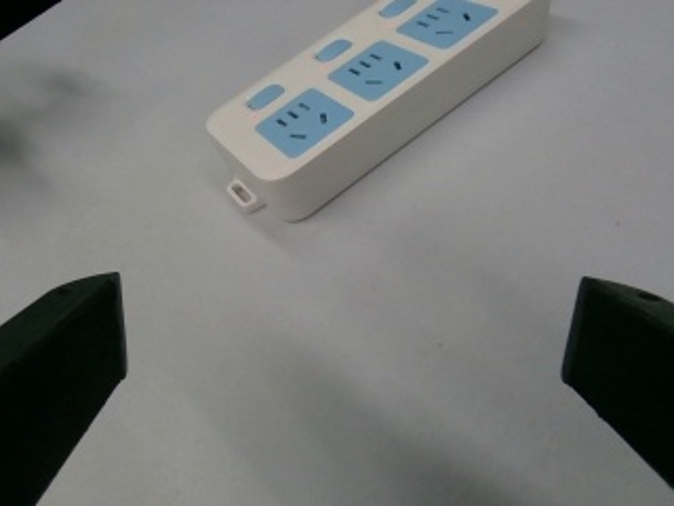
> Report the depth value at the strip at 378,89. Measure in cm. Answer in JSON.
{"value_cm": 19.8}
> what depth is the spot at 523,53 at
Measure in cm. Answer in JSON.
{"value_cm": 23.0}
> Now find how far the spot at 403,85 is from the spot at 510,435. Measure in cm. Answer in JSON.
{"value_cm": 13.9}
